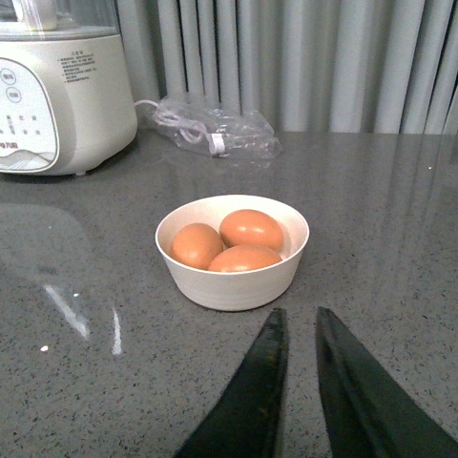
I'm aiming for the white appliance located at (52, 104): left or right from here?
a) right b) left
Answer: b)
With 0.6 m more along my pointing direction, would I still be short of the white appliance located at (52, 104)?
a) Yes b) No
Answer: b)
